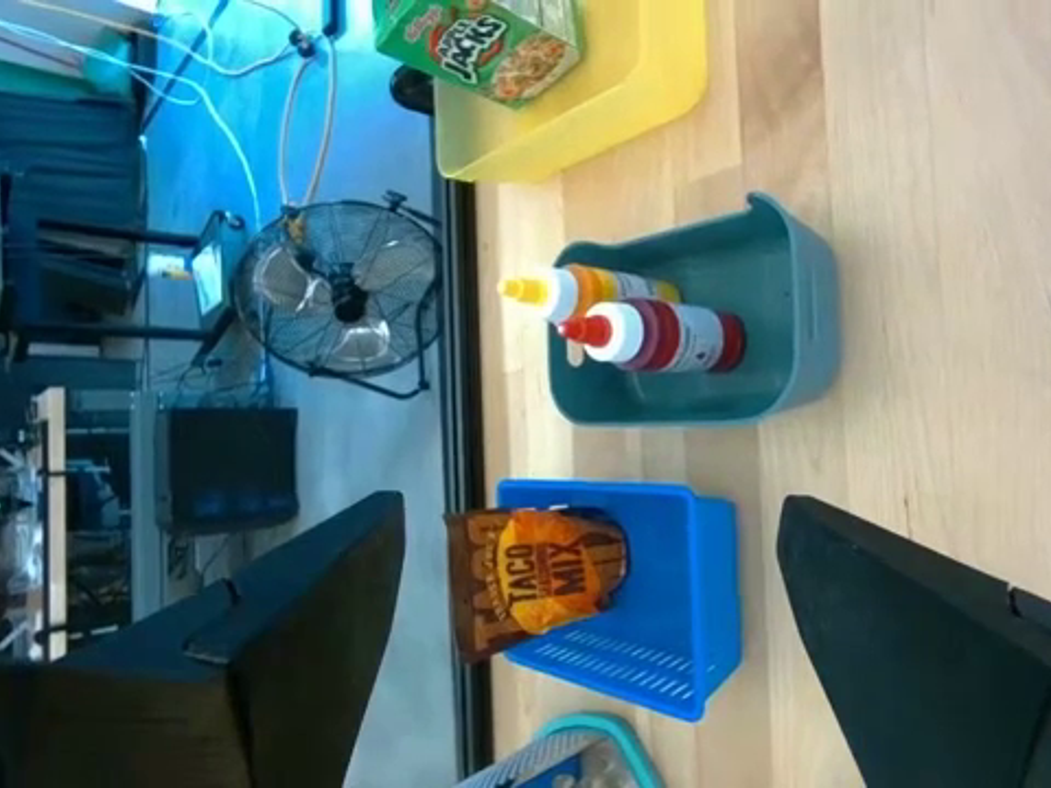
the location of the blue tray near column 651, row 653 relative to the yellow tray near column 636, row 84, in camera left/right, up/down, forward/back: 2 cm right, 31 cm down and 4 cm forward
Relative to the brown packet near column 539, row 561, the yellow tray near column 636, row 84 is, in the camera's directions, 5 cm right, 26 cm up and 4 cm back.
